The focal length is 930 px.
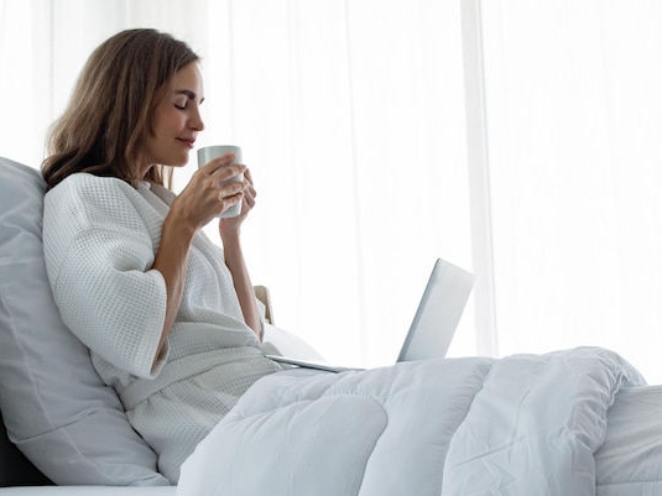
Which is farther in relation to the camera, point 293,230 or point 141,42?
point 293,230

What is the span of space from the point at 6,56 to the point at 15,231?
1.84m

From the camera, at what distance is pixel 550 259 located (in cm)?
322

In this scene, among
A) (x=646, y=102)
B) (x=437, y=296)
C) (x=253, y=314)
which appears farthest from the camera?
(x=646, y=102)

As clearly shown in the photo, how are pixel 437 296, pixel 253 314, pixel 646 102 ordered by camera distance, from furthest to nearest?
pixel 646 102
pixel 253 314
pixel 437 296

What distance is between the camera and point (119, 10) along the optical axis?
3750mm

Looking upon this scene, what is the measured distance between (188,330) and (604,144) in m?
2.08

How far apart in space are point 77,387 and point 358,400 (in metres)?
0.62

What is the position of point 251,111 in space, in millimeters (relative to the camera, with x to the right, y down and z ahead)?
(-311, -534, 3667)

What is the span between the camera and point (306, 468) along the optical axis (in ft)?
3.10

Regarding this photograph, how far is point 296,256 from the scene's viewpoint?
352 cm

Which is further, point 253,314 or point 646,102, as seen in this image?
point 646,102

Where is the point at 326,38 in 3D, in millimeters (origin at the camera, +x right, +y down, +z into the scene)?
(-19, -802, 3587)

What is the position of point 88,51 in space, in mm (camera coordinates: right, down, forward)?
(-921, -747, 3543)

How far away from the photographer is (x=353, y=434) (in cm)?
96

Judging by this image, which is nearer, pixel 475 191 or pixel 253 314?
pixel 253 314

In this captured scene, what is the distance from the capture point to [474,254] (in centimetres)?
330

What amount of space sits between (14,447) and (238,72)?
96.3 inches

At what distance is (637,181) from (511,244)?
0.47 m

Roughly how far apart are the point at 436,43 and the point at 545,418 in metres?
2.75

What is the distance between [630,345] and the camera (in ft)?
10.2

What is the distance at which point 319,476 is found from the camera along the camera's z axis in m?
0.93

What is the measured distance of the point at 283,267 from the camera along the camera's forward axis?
140 inches
